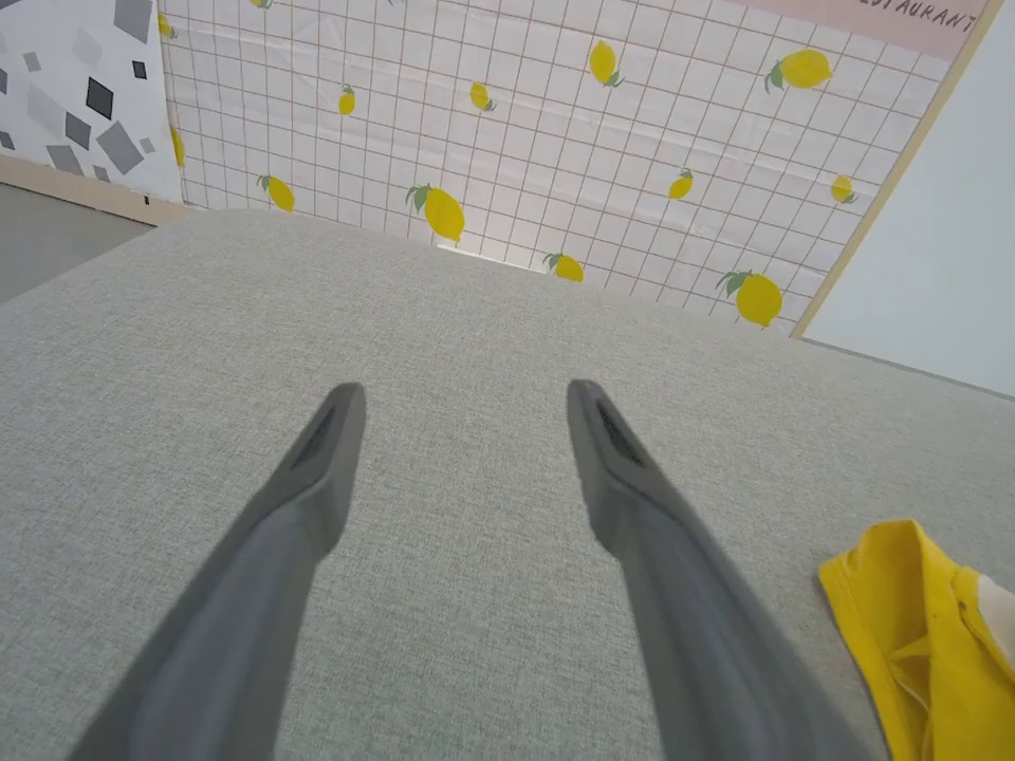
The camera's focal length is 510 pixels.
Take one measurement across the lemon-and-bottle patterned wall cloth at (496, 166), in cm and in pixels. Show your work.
Actual size ~ 127.2 cm
Edges: (182, 166), (893, 166)
Size in the image = 893 - 182 = 711 px
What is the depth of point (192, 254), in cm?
39.8
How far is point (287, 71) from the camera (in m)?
0.895
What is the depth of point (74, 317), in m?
0.314
